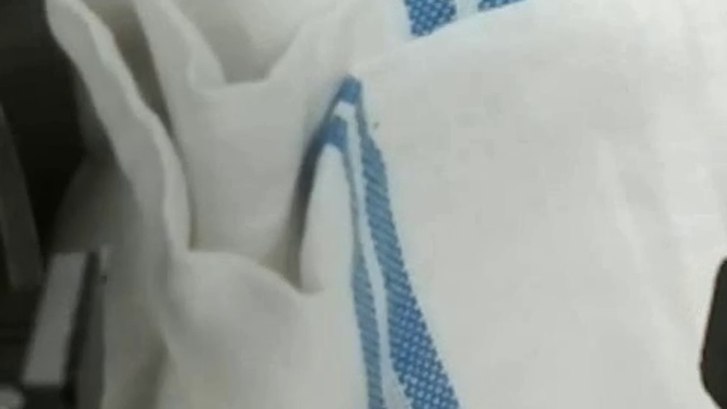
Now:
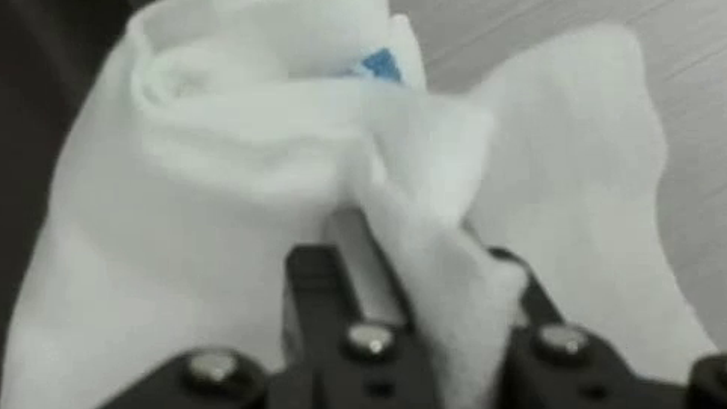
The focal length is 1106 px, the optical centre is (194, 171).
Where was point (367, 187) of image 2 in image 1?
moved
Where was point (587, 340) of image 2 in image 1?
on the gripper
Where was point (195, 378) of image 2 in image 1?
on the gripper
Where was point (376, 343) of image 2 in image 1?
on the gripper
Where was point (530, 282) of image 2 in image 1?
moved
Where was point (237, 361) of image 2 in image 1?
on the gripper
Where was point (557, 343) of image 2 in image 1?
on the gripper
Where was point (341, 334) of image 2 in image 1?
on the gripper
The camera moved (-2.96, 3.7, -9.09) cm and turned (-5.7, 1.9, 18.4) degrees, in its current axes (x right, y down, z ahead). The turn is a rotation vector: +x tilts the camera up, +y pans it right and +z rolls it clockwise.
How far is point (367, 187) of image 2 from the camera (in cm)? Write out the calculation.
Match in image 1: it moved, so can't triangulate
Depth by eye ~ 16.2 cm
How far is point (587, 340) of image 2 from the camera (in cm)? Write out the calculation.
Match in image 1: it moves with the camera, so can't triangulate
Depth by eye ~ 12.9 cm
